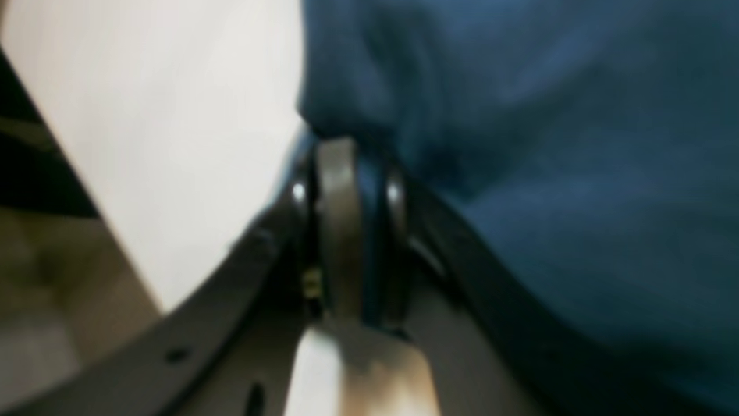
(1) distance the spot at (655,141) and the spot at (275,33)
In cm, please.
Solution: 12.9 cm
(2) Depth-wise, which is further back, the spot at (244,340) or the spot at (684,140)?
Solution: the spot at (684,140)
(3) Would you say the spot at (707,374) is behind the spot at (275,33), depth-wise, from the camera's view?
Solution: no
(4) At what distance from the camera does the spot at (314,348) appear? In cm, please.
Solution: 13.4 cm
